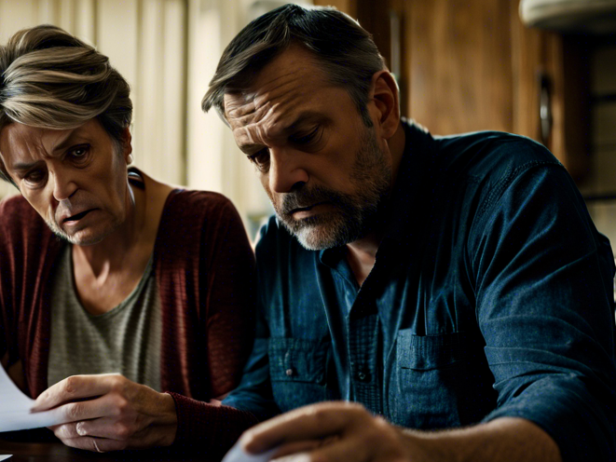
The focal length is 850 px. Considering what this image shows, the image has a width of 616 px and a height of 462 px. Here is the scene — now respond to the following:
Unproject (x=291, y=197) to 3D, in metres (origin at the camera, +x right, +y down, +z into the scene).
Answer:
(-0.02, -0.05, 1.20)

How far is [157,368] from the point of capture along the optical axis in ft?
4.79

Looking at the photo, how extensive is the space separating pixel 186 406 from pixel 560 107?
2135mm

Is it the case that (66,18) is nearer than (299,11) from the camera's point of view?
No

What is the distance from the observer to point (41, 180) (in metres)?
1.41

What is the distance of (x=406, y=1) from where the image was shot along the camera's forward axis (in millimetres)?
3019

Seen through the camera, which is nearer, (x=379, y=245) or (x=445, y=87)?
(x=379, y=245)

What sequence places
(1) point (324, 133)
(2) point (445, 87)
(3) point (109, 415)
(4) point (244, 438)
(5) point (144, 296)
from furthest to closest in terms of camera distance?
1. (2) point (445, 87)
2. (5) point (144, 296)
3. (1) point (324, 133)
4. (3) point (109, 415)
5. (4) point (244, 438)

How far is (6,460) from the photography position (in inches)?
37.4

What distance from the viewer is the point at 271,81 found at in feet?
3.83

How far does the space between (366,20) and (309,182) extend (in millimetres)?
1972

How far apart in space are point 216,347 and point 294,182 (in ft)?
1.15

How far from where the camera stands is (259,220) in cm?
354

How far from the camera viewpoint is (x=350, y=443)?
65 cm

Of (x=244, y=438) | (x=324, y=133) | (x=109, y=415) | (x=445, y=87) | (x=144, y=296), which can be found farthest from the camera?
(x=445, y=87)

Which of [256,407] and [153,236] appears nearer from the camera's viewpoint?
[256,407]

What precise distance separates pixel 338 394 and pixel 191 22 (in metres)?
2.34

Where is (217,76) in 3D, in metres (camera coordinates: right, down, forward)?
(-0.13, -0.22, 1.21)

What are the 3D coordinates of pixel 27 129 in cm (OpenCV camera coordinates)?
(-46, -17, 137)

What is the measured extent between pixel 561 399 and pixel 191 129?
2.84m

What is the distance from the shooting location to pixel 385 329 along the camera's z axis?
3.96 ft

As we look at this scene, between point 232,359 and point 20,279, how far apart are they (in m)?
0.44

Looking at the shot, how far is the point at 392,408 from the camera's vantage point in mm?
1191
